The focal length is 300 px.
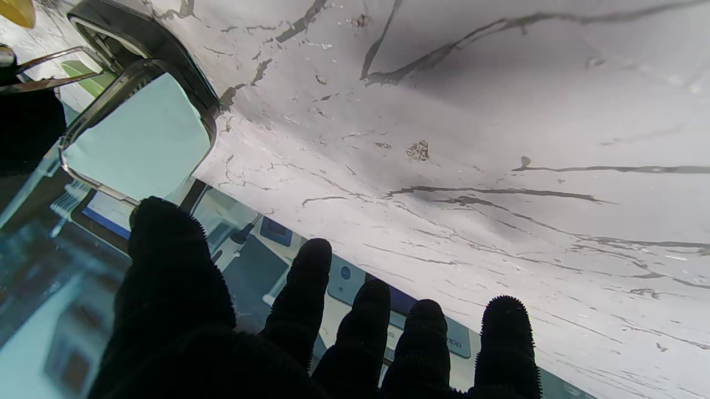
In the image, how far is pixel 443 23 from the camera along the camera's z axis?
0.076 metres

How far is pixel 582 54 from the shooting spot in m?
0.065

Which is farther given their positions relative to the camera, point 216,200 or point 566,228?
point 216,200

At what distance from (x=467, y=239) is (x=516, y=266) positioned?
0.032 m

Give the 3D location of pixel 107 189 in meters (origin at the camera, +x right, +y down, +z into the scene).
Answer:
(-0.117, -0.010, 0.149)

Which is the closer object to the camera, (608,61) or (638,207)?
(608,61)

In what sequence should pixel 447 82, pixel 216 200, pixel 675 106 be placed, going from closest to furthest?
pixel 675 106 → pixel 447 82 → pixel 216 200

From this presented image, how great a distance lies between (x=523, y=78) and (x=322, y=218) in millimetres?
268

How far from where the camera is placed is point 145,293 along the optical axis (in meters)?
0.071

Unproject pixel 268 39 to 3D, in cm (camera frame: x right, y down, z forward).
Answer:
(-2.9, -6.5, 11.6)

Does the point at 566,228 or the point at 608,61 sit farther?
the point at 566,228

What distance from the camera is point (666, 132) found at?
69 millimetres

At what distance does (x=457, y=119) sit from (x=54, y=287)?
982 mm

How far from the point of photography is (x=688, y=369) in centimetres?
17.0

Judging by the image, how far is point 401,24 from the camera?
82 mm

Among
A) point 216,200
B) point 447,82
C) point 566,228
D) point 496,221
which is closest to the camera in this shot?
point 447,82

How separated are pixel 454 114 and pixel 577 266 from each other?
3.98 inches

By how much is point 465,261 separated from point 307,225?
0.243 meters

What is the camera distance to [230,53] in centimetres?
14.0

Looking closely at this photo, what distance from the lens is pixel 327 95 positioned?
0.128 metres

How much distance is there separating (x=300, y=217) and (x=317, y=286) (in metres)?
0.266

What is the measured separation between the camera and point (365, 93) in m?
0.114

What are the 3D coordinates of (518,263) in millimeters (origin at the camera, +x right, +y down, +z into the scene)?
(98, 31, 169)
